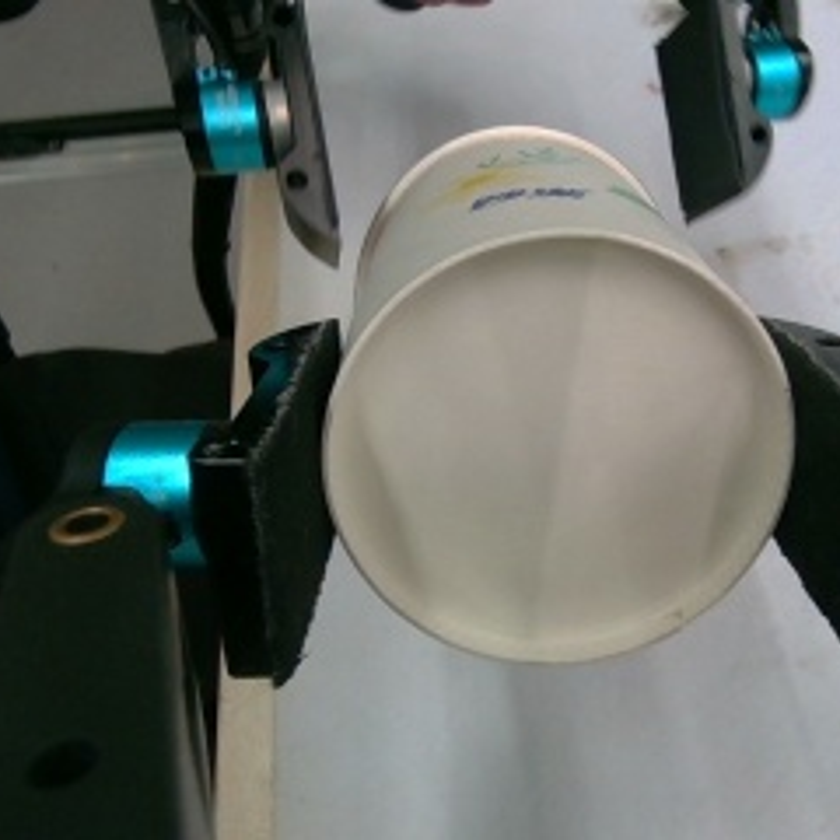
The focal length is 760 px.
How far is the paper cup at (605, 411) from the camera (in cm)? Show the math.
Physical size ~ 5.0 cm
Edge pixels: (348, 356), (789, 451)
Apparent size = sqrt((789 - 348)**2 + (451 - 356)**2) = 451 px
Depth = focal length * physical size / apparent size = 760 * 5.0 / 451 = 8.4 cm
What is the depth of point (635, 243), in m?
0.078
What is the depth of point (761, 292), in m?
0.228
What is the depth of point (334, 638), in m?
0.176
